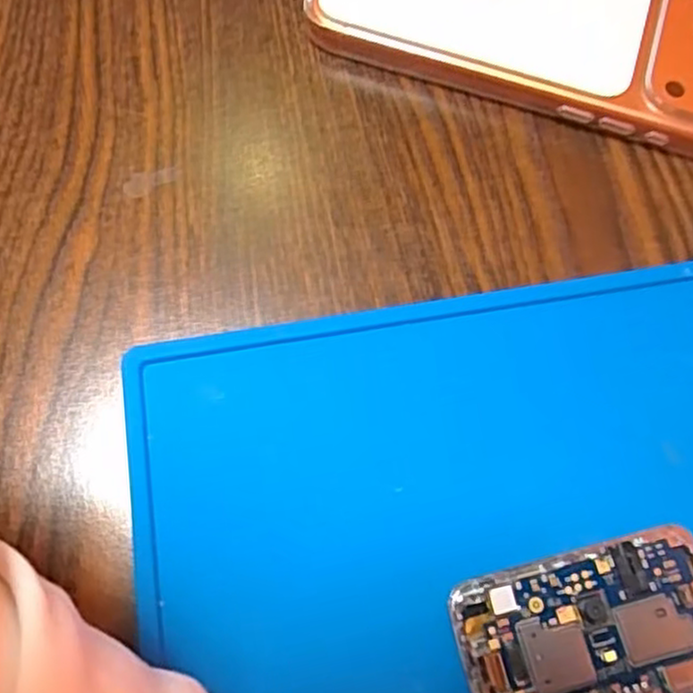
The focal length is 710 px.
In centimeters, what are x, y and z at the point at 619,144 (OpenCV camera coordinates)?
(9.4, -7.0, 24.4)

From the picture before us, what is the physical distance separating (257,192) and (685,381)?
0.482ft

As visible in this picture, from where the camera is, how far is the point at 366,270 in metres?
0.225

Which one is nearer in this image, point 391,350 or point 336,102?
point 391,350

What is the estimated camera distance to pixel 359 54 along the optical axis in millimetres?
249

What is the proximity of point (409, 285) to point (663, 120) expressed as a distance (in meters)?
0.103

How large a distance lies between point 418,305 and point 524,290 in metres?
0.034

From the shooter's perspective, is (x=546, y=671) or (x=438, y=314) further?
(x=438, y=314)

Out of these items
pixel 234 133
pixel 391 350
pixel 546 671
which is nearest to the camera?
pixel 546 671

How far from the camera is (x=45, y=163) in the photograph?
9.27 inches

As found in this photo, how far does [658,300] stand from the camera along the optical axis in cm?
22.2

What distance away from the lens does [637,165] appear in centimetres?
24.1

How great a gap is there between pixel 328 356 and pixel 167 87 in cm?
11.4

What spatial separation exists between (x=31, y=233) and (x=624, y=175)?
0.197 meters

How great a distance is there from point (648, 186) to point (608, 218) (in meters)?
0.020

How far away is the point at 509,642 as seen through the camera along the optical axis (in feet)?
0.601

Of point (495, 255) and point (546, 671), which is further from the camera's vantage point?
point (495, 255)

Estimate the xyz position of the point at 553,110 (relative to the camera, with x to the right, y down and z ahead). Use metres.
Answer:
(0.071, -0.081, 0.242)

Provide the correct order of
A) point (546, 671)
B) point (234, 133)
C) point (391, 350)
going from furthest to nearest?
1. point (234, 133)
2. point (391, 350)
3. point (546, 671)

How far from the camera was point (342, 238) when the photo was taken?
229mm

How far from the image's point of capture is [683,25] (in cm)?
24.5

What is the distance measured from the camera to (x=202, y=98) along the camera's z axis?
0.246 meters

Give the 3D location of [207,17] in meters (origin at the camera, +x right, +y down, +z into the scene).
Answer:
(-0.051, -0.121, 0.257)
